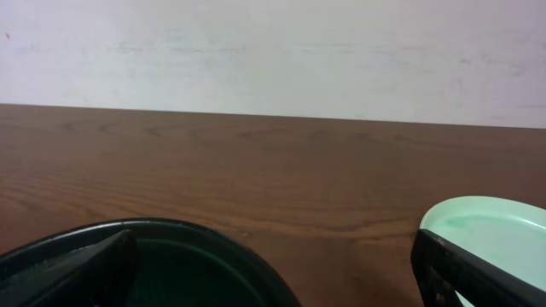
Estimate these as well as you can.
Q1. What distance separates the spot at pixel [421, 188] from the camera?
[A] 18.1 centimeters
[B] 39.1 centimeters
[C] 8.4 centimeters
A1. B

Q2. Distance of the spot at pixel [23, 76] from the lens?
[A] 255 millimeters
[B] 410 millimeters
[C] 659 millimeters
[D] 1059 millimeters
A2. C

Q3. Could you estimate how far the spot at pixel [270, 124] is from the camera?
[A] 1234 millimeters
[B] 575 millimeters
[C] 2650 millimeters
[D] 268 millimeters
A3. B

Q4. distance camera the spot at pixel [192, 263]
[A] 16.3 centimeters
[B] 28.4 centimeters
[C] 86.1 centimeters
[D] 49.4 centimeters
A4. B

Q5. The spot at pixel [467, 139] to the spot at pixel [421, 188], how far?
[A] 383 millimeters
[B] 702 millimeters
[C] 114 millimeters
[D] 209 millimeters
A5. D

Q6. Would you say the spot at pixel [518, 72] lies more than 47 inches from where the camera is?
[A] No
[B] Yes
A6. A

